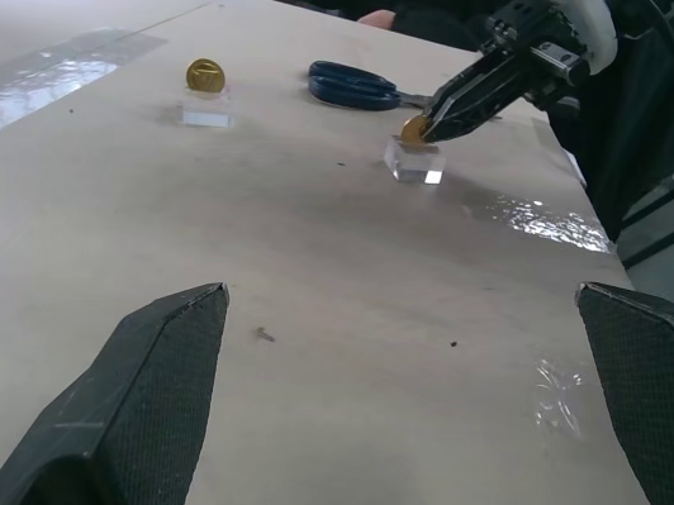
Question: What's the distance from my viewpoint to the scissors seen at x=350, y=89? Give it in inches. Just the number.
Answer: 15.7

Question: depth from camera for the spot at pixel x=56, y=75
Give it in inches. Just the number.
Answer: 13.0

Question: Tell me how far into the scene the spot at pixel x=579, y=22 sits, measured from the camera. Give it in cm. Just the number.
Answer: 26.6

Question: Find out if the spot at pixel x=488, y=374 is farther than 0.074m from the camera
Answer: Yes.

